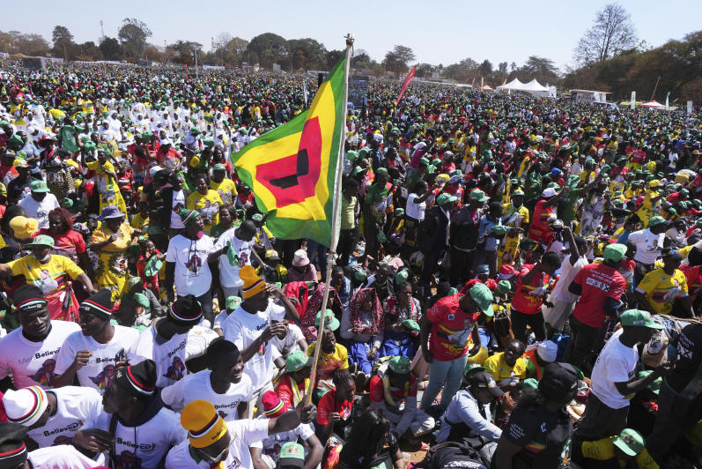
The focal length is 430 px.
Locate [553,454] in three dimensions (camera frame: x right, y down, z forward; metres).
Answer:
(1.29, 1.40, 2.78)

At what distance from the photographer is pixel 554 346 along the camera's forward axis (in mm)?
4289

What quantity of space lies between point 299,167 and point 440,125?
1784 cm

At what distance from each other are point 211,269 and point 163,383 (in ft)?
6.09

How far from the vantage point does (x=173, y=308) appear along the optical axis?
3196 mm

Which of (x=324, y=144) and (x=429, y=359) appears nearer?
(x=324, y=144)

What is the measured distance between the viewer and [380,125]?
20.2 meters

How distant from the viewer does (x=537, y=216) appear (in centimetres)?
774

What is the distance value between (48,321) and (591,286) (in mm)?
5176

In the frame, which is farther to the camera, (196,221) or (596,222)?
(596,222)

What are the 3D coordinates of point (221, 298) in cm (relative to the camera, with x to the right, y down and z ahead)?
(-156, 77, 516)

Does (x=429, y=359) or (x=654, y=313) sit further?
(x=654, y=313)

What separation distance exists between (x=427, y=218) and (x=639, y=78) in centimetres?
6376

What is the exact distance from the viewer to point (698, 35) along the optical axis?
52602 mm

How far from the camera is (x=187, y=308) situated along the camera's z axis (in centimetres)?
319

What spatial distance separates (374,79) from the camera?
68726mm

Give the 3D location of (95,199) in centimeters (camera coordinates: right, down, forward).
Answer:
(-456, -62, 760)

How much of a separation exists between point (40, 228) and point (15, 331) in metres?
2.91

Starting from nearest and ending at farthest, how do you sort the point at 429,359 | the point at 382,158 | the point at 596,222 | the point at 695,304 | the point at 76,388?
the point at 76,388, the point at 429,359, the point at 695,304, the point at 596,222, the point at 382,158

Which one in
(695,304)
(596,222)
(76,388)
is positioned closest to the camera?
(76,388)

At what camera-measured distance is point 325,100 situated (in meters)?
2.87

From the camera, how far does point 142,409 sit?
246 cm

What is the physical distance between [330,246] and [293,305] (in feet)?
5.99
